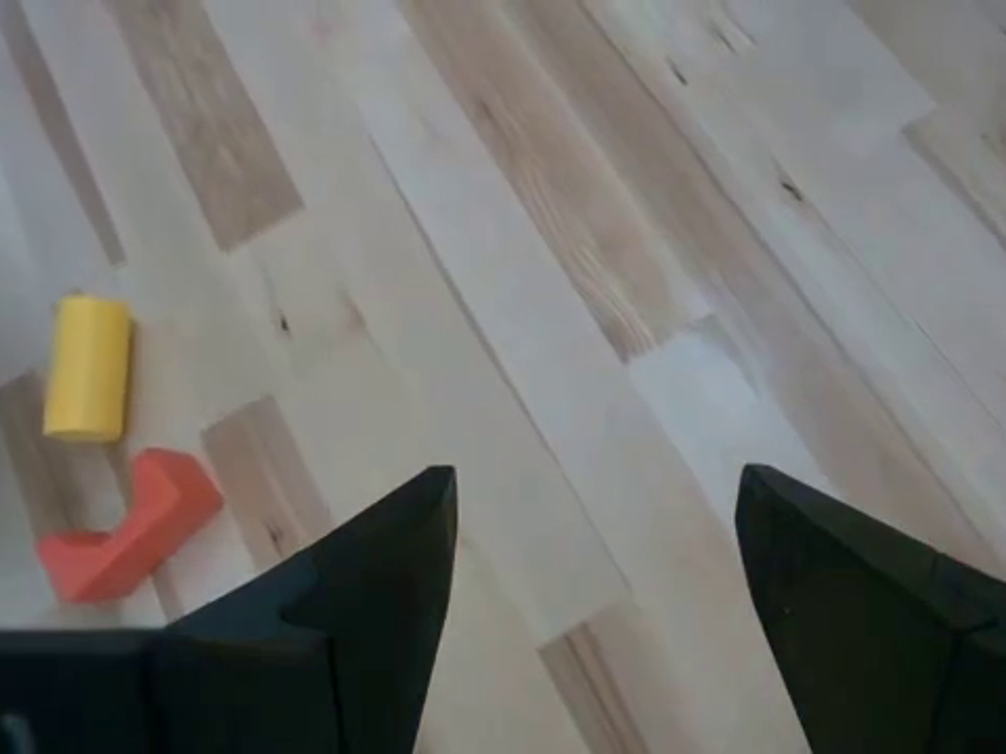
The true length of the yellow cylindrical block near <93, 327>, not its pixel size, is 2.4 inches.
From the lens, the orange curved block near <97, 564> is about 10.3 inches away.
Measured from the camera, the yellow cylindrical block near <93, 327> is 11.6 inches away.
